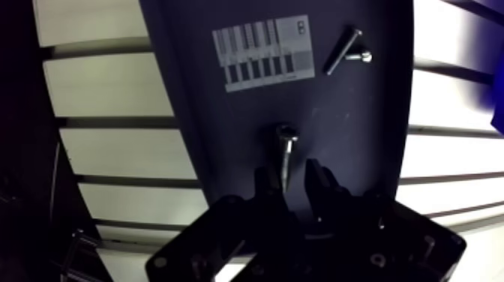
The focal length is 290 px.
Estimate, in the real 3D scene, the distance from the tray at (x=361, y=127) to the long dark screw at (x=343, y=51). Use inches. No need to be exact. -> 2 inches
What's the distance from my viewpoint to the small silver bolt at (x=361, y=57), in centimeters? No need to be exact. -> 14 centimeters
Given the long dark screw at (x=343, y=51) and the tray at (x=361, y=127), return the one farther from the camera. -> the tray
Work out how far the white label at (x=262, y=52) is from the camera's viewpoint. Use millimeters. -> 147 millimeters
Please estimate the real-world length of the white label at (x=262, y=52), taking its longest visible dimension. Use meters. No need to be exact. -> 0.05 meters
